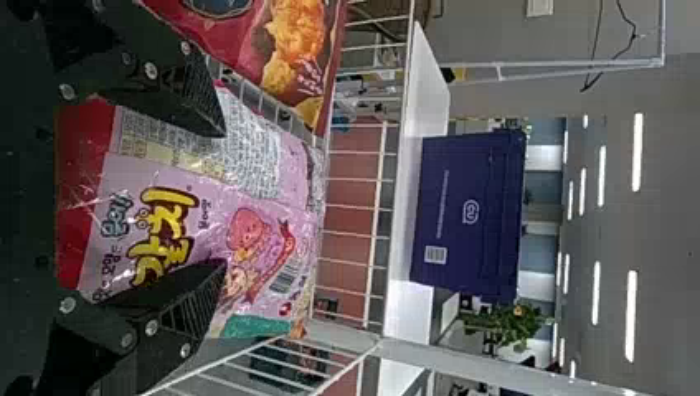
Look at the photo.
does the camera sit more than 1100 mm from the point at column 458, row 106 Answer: Yes.
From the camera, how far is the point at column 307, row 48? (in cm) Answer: 29
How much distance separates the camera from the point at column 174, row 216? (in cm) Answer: 17
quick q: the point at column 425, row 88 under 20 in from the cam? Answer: No.
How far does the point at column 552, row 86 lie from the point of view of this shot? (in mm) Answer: 2030
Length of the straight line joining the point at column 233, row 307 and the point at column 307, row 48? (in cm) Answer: 20
